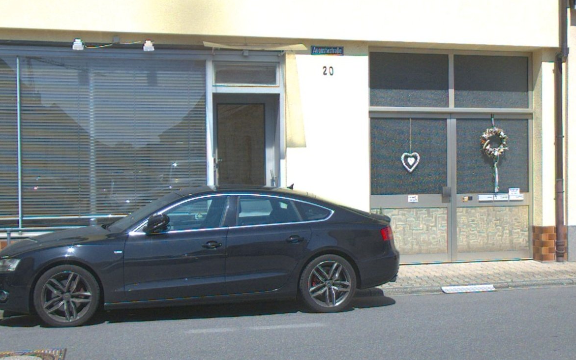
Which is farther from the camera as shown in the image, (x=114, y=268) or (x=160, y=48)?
(x=160, y=48)

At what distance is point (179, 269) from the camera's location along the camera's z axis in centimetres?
853

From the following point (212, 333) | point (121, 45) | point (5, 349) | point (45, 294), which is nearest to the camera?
point (5, 349)

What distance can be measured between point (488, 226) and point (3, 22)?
7768 mm

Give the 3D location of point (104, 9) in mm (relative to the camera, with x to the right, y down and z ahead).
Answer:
(-2505, -2228, 11072)

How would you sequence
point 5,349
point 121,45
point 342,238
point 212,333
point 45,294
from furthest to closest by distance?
point 121,45 > point 342,238 > point 45,294 > point 212,333 > point 5,349

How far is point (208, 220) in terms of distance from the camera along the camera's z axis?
10144 mm

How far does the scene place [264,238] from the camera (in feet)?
28.6

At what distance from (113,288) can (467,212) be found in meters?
6.40

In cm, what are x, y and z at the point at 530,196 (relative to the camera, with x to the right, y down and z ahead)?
(400, 26, 1286)

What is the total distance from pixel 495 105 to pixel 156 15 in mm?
5504

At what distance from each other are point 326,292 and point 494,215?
4.84 m

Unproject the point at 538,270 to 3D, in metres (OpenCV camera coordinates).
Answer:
(3.83, 1.32, 11.92)

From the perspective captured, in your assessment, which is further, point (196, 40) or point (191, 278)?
point (196, 40)

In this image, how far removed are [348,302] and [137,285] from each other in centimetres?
230

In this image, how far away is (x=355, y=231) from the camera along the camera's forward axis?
907 cm

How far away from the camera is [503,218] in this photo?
1278 centimetres

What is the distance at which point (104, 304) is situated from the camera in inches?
343

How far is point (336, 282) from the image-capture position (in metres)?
8.88

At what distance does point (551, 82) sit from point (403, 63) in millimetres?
2457

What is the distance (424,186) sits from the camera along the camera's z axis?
40.9 feet

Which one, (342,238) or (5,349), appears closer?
(5,349)

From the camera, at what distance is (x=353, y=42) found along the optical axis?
1191cm
